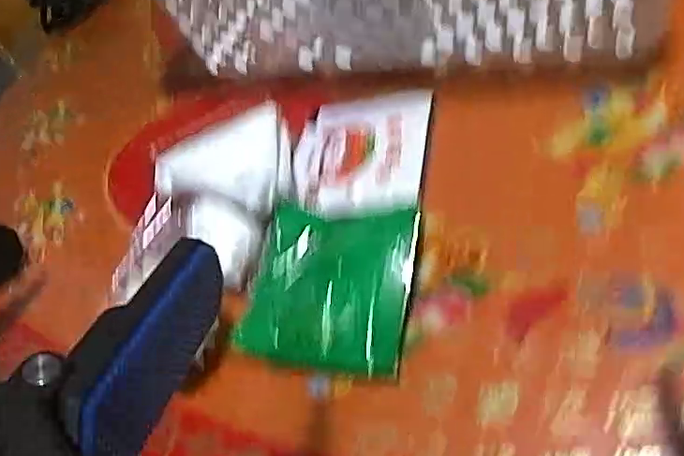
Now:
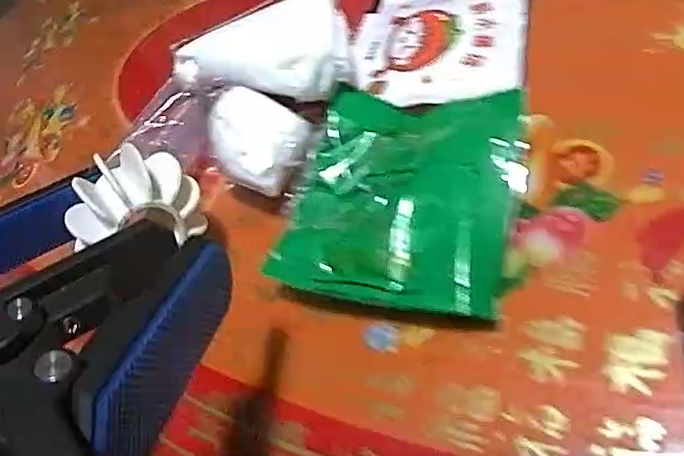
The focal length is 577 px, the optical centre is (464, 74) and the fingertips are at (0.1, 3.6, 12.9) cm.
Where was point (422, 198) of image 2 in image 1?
[344, 284]
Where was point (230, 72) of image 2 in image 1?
[198, 184]
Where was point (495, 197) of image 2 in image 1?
[395, 286]
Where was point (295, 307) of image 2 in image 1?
[255, 366]
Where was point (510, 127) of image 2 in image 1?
[409, 230]
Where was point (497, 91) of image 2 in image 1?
[401, 200]
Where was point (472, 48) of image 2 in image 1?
[385, 160]
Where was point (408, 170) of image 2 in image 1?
[334, 264]
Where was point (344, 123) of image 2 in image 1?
[285, 230]
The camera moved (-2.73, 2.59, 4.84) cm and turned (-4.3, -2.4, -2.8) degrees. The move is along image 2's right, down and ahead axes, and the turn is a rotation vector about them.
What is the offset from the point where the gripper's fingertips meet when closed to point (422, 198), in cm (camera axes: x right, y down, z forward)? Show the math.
Match in image 1: (344, 284)
Lens distortion: too large to triangulate
Depth ≈ 14.4 cm
Right of the camera = (x - centre x) × depth / focal length = (422 - 464) × 14.4 / 577 = -1.0 cm
Down from the camera = (y - centre y) × depth / focal length = (198 - 74) × 14.4 / 577 = 3.1 cm
Offset = (right, down, depth) - fingertips = (-1.0, 3.1, 14.4) - (0.1, 3.6, 12.9) = (-1.1, -0.5, 1.5) cm
Would the fingertips close on that exact spot? no
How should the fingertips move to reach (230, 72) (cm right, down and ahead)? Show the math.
Match in image 1: (198, 184)
Lens distortion: too large to triangulate
Depth ≈ 19.1 cm
Right of the camera ≈ -8.3 cm
Down from the camera ≈ -0.1 cm
Offset = (right, down, depth) - fingertips = (-8.3, -0.1, 19.1) - (0.1, 3.6, 12.9) = (-8.4, -3.7, 6.2) cm
Would the fingertips close on that exact spot? no
